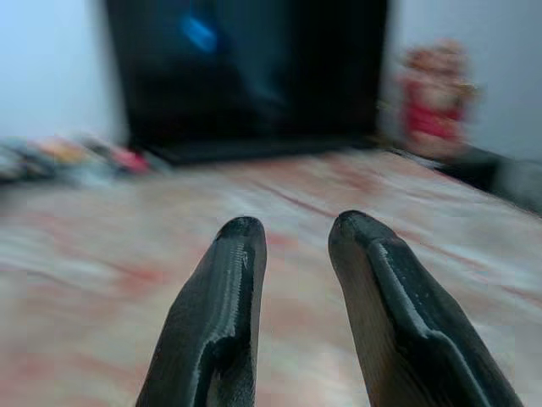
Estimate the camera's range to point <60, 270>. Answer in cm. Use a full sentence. The estimated depth of point <60, 270> from the camera is 39.5 centimetres.
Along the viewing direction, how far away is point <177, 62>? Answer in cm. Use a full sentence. From where the picture was taken, point <177, 62> is about 95.4 centimetres away.
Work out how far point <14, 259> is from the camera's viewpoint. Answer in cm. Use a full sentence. As far as I can tell, point <14, 259> is 42.5 centimetres from the camera.
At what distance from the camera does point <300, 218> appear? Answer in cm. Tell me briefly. Measured from the camera, point <300, 218> is 49.2 centimetres away.
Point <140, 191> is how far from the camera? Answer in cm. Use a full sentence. Relative to the camera, point <140, 191> sits at a depth of 76.6 centimetres.
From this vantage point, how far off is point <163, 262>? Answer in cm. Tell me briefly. Point <163, 262> sits 40.2 centimetres from the camera.
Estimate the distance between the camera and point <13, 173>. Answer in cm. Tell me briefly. Along the camera's viewing axis, point <13, 173> is 84.1 centimetres out.
